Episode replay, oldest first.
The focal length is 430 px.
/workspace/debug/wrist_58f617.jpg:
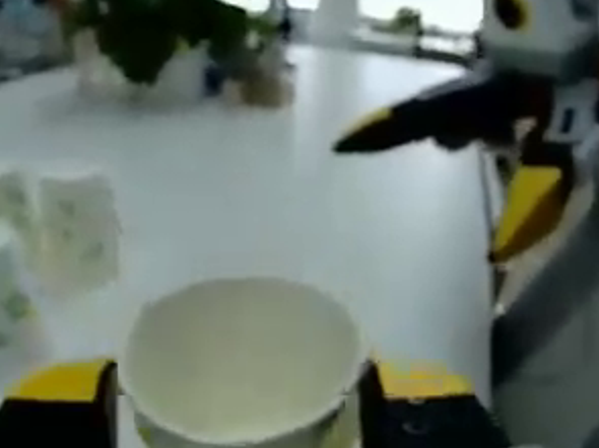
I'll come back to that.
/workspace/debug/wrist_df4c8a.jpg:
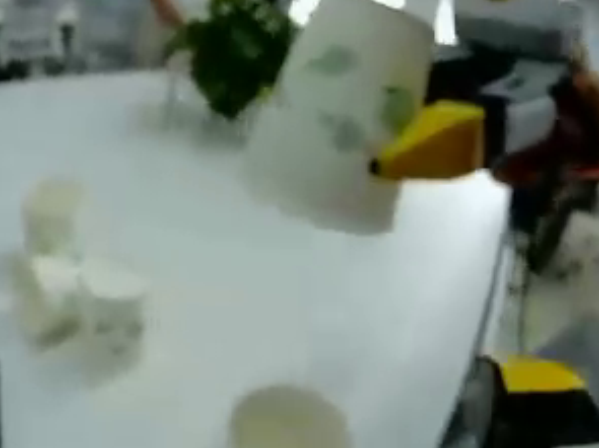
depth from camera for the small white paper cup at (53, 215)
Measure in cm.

40.0 cm

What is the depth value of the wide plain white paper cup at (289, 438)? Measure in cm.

24.1 cm

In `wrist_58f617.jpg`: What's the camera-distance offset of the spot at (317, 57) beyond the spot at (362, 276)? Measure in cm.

123.1 cm

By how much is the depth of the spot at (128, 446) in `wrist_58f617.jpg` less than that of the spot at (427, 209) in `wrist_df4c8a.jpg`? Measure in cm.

69.0 cm

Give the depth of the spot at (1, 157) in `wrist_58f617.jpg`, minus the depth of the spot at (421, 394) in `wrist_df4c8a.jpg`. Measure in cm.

9.0 cm

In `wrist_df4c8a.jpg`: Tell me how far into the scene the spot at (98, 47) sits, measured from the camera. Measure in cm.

123.6 cm

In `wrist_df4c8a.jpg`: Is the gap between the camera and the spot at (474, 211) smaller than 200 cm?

yes

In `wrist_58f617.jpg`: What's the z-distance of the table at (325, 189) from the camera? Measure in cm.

49.5 cm

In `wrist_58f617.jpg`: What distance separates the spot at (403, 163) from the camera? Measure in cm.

59.2 cm

